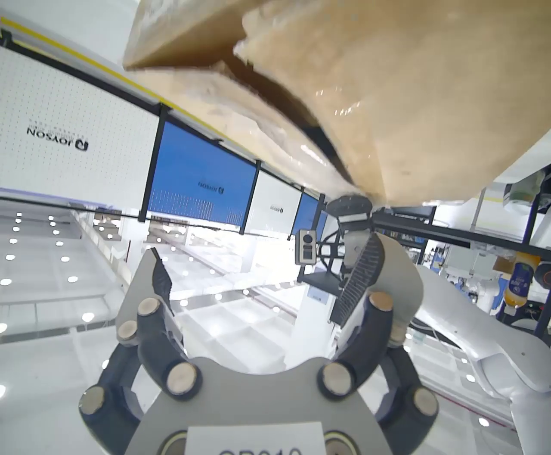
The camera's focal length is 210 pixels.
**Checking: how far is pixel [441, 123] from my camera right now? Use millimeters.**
Roughly 96 millimeters

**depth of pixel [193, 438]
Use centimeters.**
Roughly 4.6 centimeters

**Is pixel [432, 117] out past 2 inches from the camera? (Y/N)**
Y

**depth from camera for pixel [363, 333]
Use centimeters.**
Roughly 7.0 centimeters

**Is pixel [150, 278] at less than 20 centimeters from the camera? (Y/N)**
Y

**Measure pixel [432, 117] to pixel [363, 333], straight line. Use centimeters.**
Roughly 10.5 centimeters

